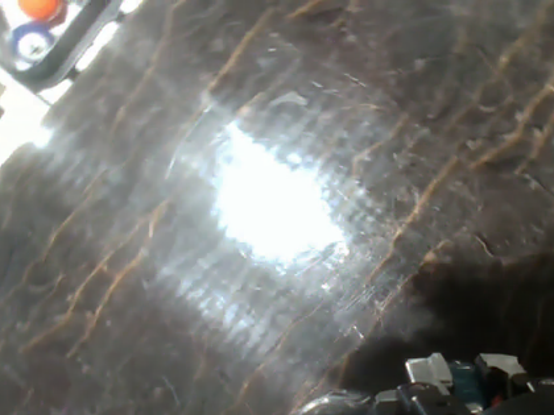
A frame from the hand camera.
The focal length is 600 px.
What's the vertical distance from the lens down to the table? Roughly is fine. The camera is 37 cm above the table.
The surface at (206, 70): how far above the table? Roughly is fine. The surface at (206, 70) is 0 cm above the table.
